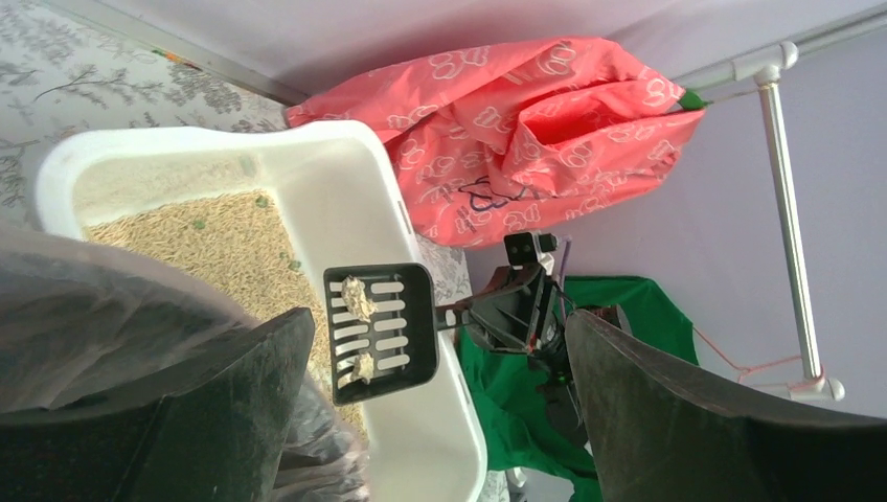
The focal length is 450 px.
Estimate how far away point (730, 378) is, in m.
0.761
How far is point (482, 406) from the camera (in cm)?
79.3
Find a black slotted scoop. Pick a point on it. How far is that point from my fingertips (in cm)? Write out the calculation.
Where the fingertips would meet: at (439, 312), depth ≈ 14.9 cm
Black slotted scoop: at (395, 339), depth ≈ 36.6 cm
Forward = object depth - fingertip depth = 36.6 - 14.9 = 21.7 cm
Right of the fingertips ≈ -3.8 cm
Down from the fingertips ≈ 4.9 cm
Straight-line distance = sqrt(forward^2 + right^2 + down^2) = sqrt(21.7^2 + (-3.8)^2 + 4.9^2) = 22.6 cm
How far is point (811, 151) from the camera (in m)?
0.710
